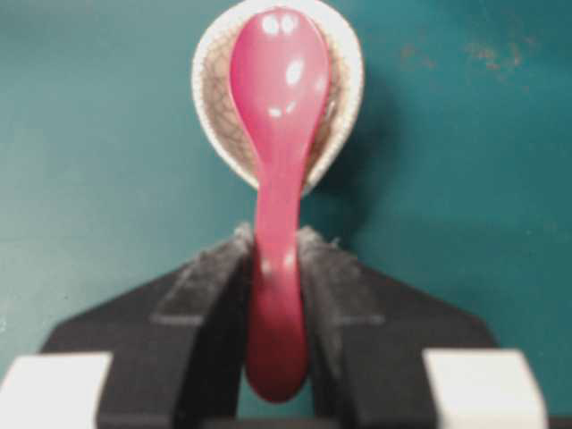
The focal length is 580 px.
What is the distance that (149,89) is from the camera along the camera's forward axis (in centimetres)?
25.9

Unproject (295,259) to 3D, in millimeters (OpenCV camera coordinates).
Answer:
(4, 10, 157)

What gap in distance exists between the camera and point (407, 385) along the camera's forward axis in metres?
0.073

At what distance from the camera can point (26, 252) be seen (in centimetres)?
22.8

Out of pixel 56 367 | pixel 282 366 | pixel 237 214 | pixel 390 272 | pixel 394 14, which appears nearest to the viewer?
pixel 56 367

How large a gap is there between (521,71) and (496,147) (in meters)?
0.040

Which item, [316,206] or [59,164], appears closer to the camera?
[316,206]

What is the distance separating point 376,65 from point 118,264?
0.135 metres

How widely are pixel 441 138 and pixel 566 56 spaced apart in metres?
0.067

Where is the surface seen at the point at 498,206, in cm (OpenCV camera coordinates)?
(7.9, -0.6, 21.1)

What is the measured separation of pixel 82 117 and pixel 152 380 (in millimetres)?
208

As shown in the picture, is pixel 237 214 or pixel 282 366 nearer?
pixel 282 366

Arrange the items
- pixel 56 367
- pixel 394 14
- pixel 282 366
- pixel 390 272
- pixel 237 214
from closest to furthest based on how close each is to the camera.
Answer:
pixel 56 367 < pixel 282 366 < pixel 390 272 < pixel 237 214 < pixel 394 14

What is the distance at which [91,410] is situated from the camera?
2.68 inches

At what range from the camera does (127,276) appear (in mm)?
218

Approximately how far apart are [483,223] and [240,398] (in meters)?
0.105

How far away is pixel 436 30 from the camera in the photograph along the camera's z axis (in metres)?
0.255

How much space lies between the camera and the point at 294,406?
192 millimetres

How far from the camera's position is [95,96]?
0.262 m

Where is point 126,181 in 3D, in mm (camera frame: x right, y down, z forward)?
(-64, -17, 238)

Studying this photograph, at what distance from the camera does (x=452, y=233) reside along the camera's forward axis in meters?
0.207

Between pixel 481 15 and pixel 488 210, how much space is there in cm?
9.9

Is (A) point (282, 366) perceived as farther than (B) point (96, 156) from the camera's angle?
No
